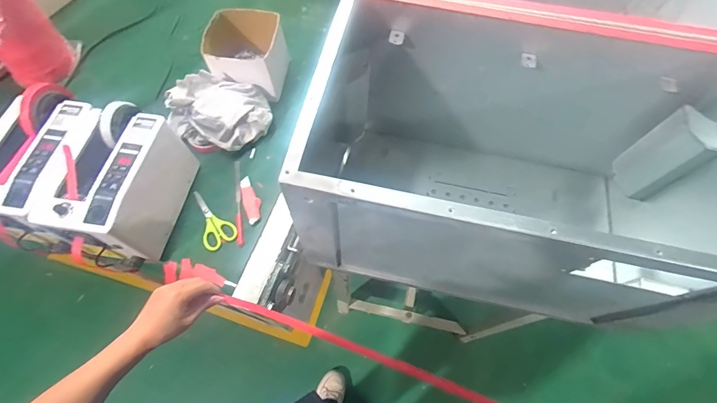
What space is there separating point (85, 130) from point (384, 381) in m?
1.096

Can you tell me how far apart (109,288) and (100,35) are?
96.9 cm

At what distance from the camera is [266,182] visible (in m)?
0.702

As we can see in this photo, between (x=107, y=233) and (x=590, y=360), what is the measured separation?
1.452m

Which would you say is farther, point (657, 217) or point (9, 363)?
point (9, 363)

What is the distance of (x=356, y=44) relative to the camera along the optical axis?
0.493m

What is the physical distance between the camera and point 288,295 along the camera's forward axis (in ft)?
2.082

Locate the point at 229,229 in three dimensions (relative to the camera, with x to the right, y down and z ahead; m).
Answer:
(-0.237, 0.052, 0.666)

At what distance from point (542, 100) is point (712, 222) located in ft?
0.997

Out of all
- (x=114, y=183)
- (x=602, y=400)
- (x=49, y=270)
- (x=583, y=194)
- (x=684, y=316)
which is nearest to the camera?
(x=684, y=316)

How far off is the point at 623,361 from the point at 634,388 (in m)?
0.084

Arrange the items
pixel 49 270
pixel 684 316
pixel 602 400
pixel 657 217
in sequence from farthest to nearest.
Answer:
pixel 49 270 → pixel 602 400 → pixel 657 217 → pixel 684 316

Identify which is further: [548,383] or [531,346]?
[531,346]

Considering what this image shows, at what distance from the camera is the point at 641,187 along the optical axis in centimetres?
58.6

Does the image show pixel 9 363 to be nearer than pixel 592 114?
No

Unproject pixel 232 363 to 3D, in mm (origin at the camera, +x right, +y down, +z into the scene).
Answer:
(-448, 574, 1284)

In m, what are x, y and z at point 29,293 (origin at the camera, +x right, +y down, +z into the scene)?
(-1.184, 0.333, 1.301)

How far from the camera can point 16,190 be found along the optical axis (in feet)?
1.771

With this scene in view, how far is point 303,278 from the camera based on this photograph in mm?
804

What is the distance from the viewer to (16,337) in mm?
1290

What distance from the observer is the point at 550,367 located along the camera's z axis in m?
1.375

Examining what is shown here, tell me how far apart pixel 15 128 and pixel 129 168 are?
23.1cm

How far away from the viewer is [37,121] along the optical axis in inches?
22.86
